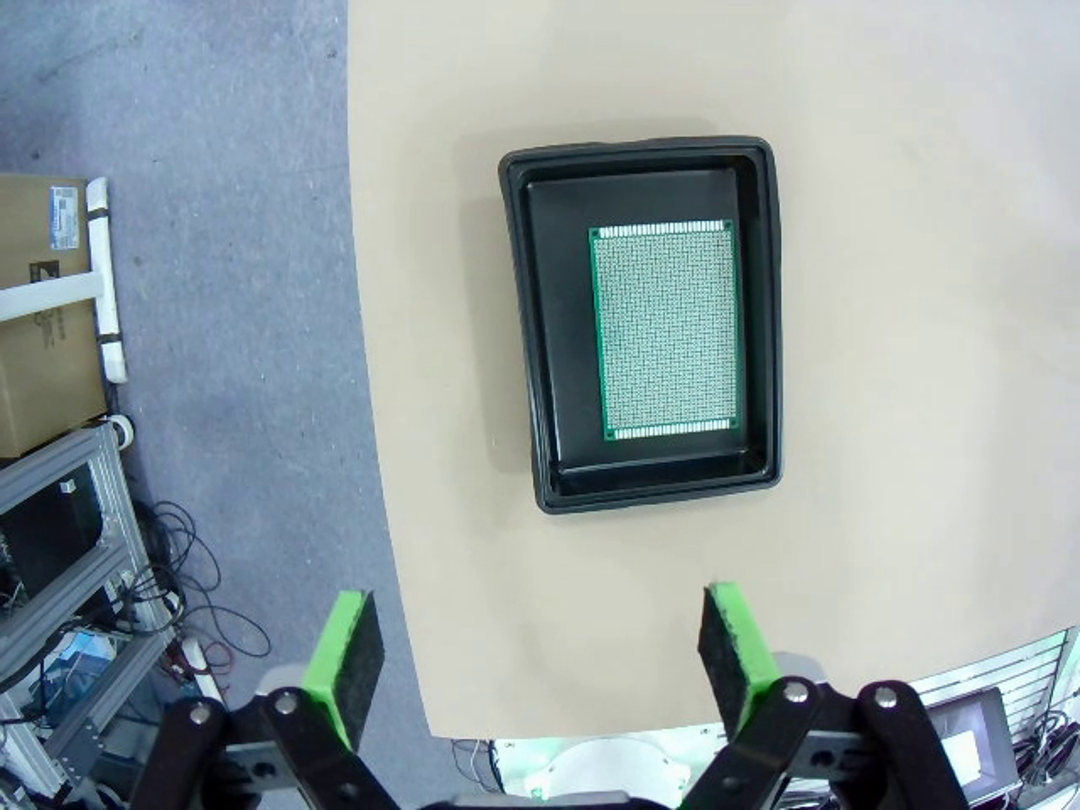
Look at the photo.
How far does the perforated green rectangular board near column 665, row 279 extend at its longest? 4.7 in
